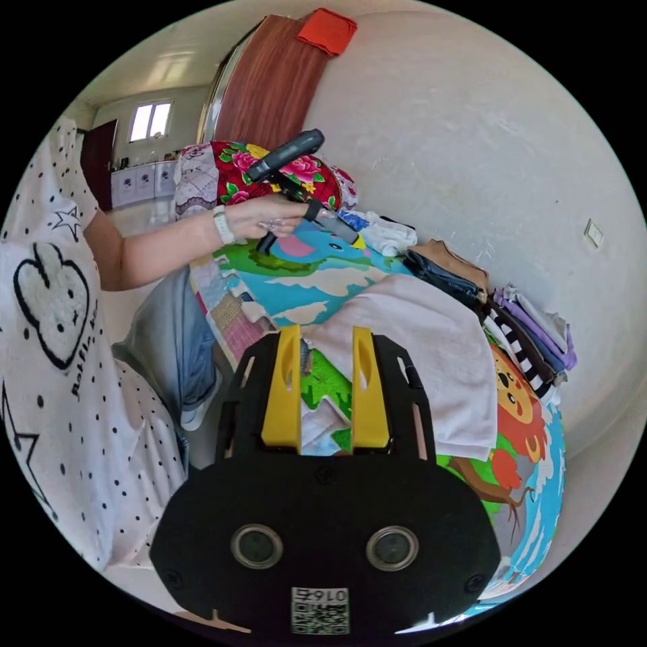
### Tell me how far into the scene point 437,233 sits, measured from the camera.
About 787 mm

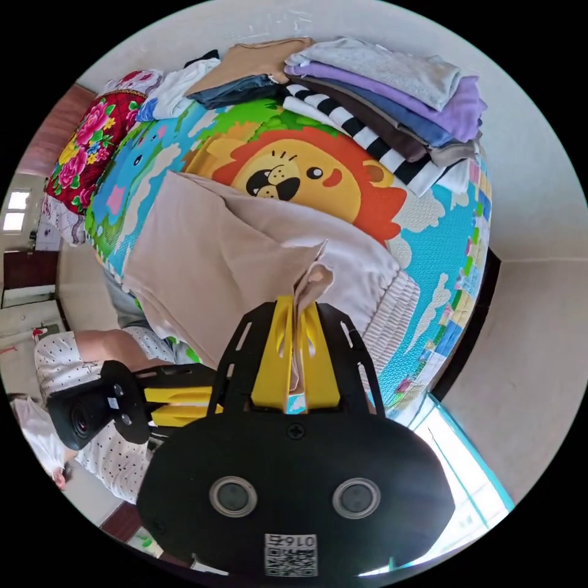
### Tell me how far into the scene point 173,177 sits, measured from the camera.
About 283 mm

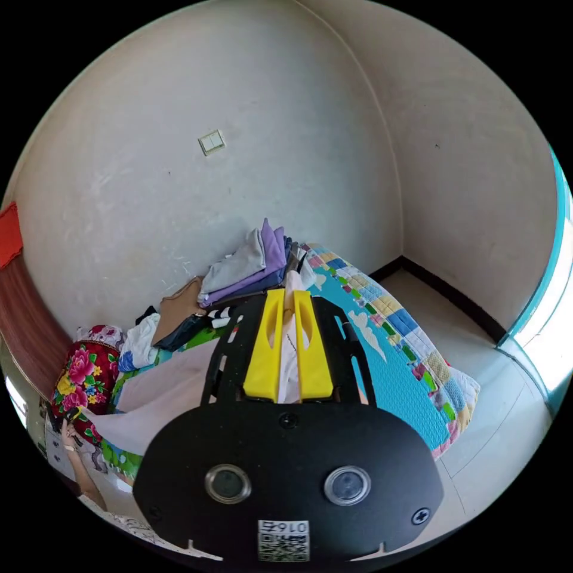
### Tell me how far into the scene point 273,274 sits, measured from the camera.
About 505 mm

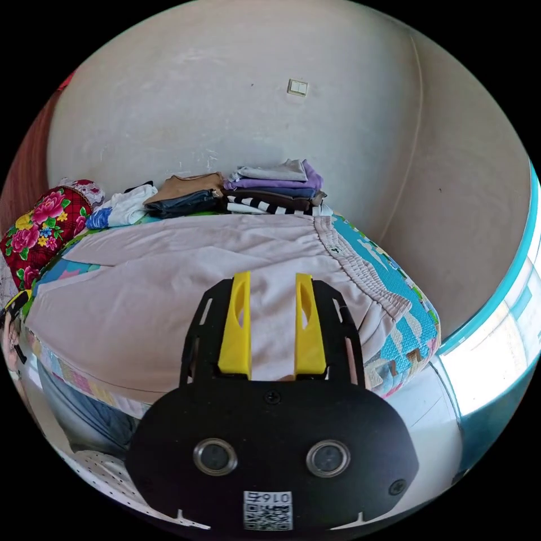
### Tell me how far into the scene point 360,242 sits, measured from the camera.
About 475 mm

